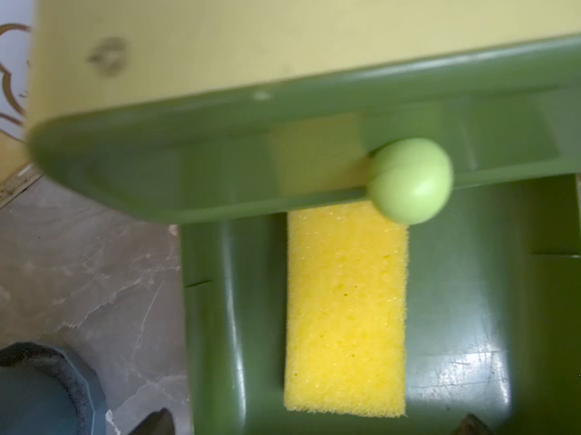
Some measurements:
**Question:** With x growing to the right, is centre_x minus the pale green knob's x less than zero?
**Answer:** Yes.

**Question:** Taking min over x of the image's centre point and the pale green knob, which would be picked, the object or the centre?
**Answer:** The centre.

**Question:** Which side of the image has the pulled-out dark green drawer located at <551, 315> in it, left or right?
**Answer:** Right.

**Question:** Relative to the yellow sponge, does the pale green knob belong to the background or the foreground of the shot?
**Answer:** The foreground.

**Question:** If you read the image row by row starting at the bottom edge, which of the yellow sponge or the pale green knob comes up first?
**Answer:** The yellow sponge.

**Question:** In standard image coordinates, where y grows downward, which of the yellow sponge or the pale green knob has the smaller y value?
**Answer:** The pale green knob.

